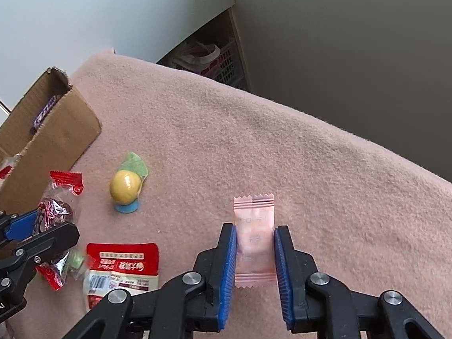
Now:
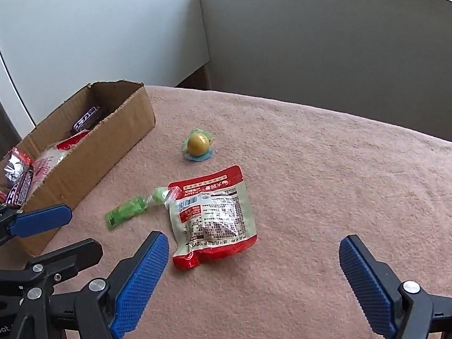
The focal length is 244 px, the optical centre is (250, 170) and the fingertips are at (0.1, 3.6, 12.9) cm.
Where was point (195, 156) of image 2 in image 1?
[119, 203]
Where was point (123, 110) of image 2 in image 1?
[46, 129]
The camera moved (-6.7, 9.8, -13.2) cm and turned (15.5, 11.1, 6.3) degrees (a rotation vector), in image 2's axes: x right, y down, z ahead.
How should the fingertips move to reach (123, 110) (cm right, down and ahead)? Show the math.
Match in image 1: (46, 129)
Lens distortion: too large to triangulate
Depth by eye ≈ 25.5 cm
Right of the camera ≈ -15.1 cm
Down from the camera ≈ -7.0 cm
Offset = (right, down, depth) - fingertips = (-15.1, -7.0, 25.5) - (0.1, 3.6, 12.9) = (-15.2, -10.6, 12.6) cm
Would the fingertips close on that exact spot? no
